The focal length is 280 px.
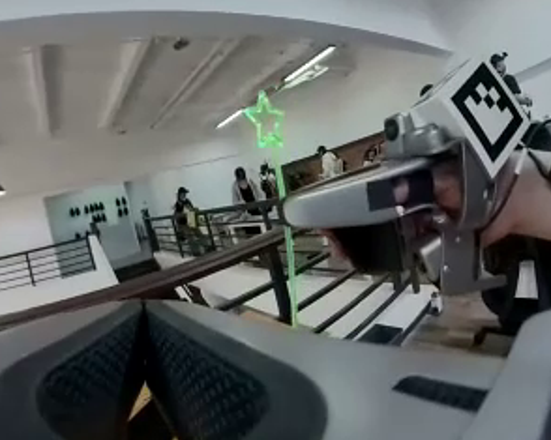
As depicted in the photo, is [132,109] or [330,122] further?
[330,122]

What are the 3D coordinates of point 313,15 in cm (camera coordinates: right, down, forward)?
(36.8, -133.0, 172.4)

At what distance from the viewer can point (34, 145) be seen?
173.26 inches

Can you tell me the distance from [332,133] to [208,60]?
9.816 ft

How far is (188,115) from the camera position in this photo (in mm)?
6132

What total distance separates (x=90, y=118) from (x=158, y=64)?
2201 millimetres

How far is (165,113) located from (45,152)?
2.923 meters

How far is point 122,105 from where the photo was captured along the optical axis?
468.3 cm

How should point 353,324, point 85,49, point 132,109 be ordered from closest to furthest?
point 353,324
point 85,49
point 132,109

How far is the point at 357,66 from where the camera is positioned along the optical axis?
532.7 centimetres

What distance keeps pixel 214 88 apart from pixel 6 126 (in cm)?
438.6

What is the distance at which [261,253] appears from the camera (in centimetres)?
134.4

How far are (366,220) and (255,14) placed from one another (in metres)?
1.616

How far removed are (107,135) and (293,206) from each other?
688.3 cm

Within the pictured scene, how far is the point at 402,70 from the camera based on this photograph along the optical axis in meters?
4.881

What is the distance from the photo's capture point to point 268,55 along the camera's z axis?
4.890 meters

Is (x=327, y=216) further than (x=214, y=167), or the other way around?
(x=214, y=167)

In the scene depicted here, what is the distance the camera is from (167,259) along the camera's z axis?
249.76 inches

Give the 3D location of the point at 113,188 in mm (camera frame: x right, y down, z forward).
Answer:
(-3828, -687, 6039)

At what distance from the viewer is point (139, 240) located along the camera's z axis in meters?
6.560

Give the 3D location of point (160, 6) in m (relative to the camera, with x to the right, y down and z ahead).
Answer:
(-0.445, -0.981, 0.995)

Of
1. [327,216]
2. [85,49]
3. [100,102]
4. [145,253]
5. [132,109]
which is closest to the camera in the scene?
[327,216]
